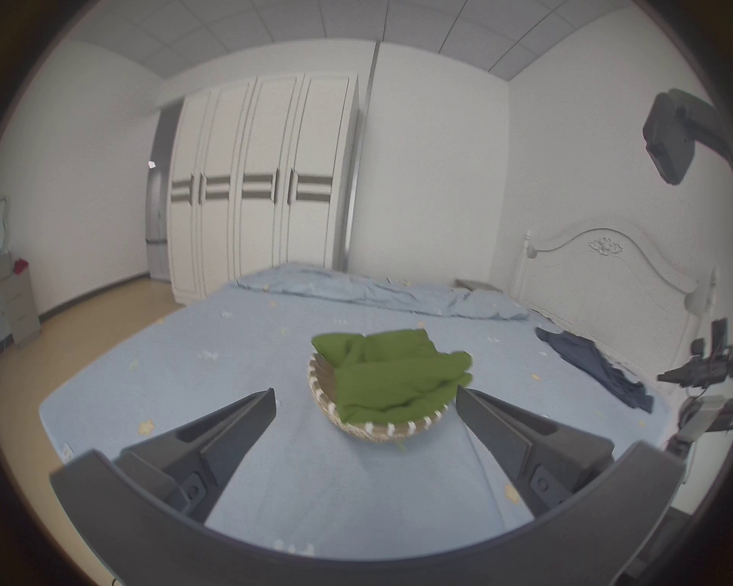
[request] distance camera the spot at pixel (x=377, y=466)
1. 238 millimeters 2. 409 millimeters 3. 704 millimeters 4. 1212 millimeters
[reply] 1
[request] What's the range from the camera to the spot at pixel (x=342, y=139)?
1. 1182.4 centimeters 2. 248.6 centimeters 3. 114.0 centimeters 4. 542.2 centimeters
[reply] 3
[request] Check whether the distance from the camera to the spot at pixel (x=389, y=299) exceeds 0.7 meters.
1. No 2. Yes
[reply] 2
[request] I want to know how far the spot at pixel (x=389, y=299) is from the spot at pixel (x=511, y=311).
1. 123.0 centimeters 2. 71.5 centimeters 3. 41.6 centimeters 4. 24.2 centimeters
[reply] 2
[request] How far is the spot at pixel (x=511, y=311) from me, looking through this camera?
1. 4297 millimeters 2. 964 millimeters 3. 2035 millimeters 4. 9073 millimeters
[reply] 2
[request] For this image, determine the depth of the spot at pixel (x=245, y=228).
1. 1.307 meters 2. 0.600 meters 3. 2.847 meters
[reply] 1
